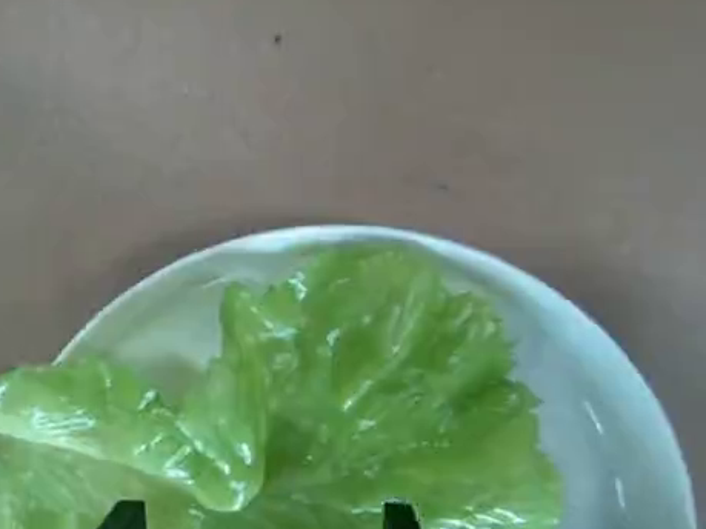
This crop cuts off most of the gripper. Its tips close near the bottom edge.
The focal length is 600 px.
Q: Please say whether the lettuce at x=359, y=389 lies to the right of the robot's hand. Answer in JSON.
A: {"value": true}
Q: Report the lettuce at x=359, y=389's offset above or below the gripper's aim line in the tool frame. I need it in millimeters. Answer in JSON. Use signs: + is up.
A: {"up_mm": 38}
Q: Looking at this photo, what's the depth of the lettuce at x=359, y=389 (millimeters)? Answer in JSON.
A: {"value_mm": 145}
